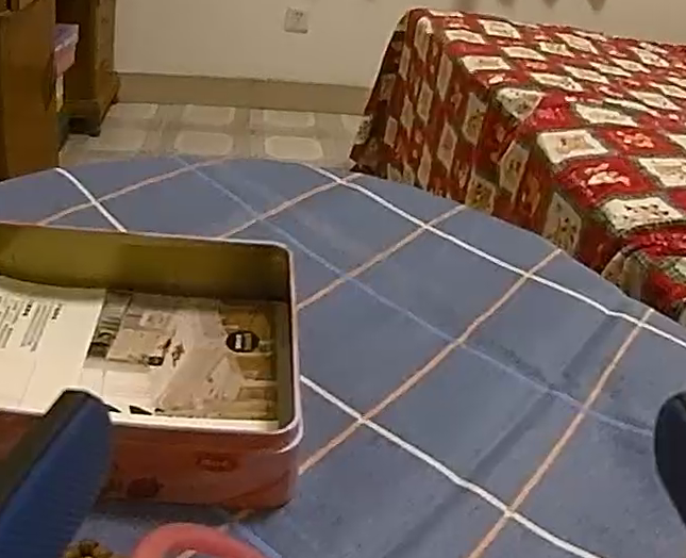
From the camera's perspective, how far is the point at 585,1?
231.4 cm

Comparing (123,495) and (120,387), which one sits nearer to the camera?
(123,495)

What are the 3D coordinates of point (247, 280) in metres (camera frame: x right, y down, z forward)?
(-0.058, 0.001, 0.390)

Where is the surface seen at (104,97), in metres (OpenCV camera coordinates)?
(-0.831, -0.609, 2.089)

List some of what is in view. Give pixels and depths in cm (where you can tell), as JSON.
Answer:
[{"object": "tiled floor", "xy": [234, 131], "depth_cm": 220.7}, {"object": "blue plaid cloth", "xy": [504, 398], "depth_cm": 35.4}, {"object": "open metal tin", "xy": [281, 304]}]

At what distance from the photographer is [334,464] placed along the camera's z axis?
305mm

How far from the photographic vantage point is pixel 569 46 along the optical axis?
130.0 cm

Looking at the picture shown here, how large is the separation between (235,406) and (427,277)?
0.579ft

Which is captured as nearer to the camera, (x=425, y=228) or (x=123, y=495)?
(x=123, y=495)

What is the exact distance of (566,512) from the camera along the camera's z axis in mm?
286

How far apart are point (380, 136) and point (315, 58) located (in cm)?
85.9

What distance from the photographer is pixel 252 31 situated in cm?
226.8

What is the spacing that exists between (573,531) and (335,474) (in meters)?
0.116

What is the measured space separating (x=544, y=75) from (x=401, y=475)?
2.906 feet

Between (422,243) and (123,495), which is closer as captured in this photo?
(123,495)

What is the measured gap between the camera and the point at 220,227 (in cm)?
46.7

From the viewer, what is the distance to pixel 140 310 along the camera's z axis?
0.380 meters

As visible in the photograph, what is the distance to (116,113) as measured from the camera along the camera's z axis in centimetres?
221.6
